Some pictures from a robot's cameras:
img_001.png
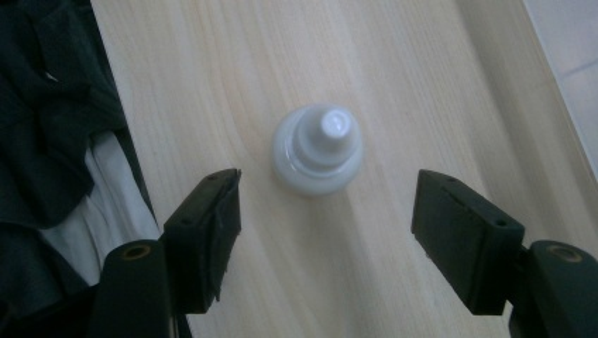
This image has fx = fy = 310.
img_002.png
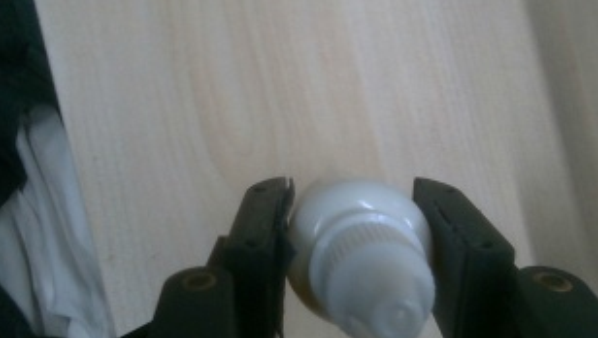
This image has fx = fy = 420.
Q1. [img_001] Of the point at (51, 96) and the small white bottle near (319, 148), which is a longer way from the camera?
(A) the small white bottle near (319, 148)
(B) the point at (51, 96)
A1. (B) the point at (51, 96)

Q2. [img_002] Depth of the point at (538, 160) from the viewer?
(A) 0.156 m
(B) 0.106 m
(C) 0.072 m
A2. (A) 0.156 m

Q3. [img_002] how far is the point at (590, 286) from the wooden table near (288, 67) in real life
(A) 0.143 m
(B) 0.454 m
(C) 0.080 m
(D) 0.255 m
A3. (A) 0.143 m

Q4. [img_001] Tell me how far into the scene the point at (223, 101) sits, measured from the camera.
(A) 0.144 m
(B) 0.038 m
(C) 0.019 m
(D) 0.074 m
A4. (A) 0.144 m

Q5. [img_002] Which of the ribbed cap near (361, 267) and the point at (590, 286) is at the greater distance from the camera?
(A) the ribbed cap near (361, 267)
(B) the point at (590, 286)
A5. (B) the point at (590, 286)

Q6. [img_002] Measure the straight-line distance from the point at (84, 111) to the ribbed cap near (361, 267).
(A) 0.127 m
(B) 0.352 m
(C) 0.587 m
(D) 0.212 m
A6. (A) 0.127 m

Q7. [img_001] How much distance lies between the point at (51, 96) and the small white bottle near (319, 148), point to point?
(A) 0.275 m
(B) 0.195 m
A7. (B) 0.195 m

